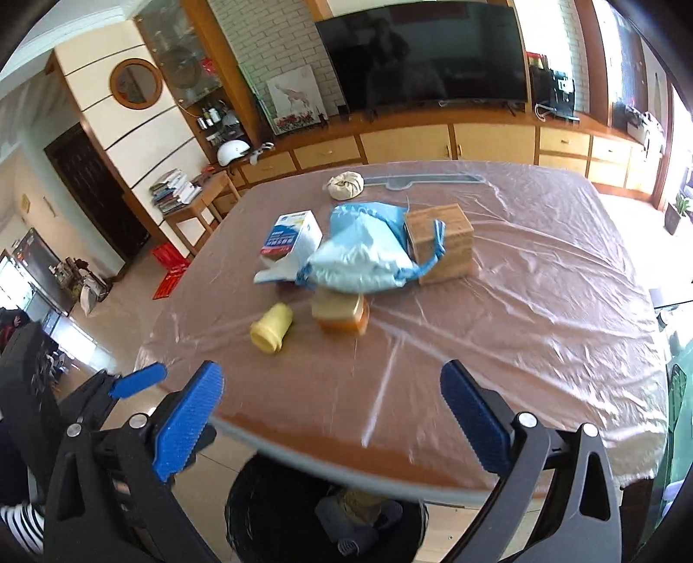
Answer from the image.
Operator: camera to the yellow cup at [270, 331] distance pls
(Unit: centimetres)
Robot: Approximately 24.9 cm.
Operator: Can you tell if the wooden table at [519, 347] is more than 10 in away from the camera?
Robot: Nope.
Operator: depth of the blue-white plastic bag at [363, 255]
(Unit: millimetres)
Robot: About 210 mm.
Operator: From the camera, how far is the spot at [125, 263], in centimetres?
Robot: Its depth is about 261.6 cm.
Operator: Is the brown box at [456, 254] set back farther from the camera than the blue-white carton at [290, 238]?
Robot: Nope.
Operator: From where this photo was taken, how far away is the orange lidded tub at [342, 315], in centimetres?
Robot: 22.7 cm or so.
